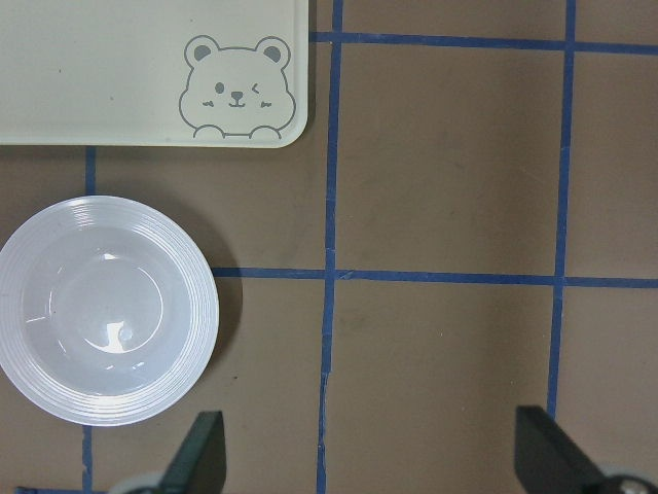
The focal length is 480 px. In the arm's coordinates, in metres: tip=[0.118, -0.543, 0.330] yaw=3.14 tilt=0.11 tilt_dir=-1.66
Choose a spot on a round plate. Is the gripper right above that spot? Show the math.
Round plate: pixel (110, 306)
Spot straight below the gripper: (341, 306)
Error right in the image ≈ -0.236 m
Error up in the image ≈ 0.008 m
Image right, in the arm's axes = (cos(yaw), sin(yaw)) = (cos(3.14), sin(3.14)) = (-1.000, 0.002)
Image up, in the arm's axes = (-sin(yaw), cos(yaw)) = (-0.002, -1.000)
Move = error right * image right + error up * image up = -0.236 * (-1.000, 0.002) + 0.008 * (-0.002, -1.000) = (0.236, -0.008) m
Goal = tip + move = (0.118, -0.543) + (0.236, -0.008) = (0.354, -0.551) m
Length of the move = sqrt(0.236^2 + (-0.008)^2) = 0.236 m
Lined up (within 0.02 m)? 0.236 >= 0.02, so no
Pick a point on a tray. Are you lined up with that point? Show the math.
Tray: pixel (121, 72)
Spot straight below the gripper: (341, 306)
Error right in the image ≈ -0.214 m
Error up in the image ≈ 0.241 m
Image right, in the arm's axes = (cos(yaw), sin(yaw)) = (cos(3.14), sin(3.14)) = (-1.000, 0.002)
Image up, in the arm's axes = (-sin(yaw), cos(yaw)) = (-0.002, -1.000)
Move = error right * image right + error up * image up = -0.214 * (-1.000, 0.002) + 0.241 * (-0.002, -1.000) = (0.214, -0.241) m
Goal = tip + move = (0.118, -0.543) + (0.214, -0.241) = (0.332, -0.784) m
Length of the move = sqrt(0.214^2 + (-0.241)^2) = 0.322 m
Lined up (within 0.02 m)? 0.322 >= 0.02, so no
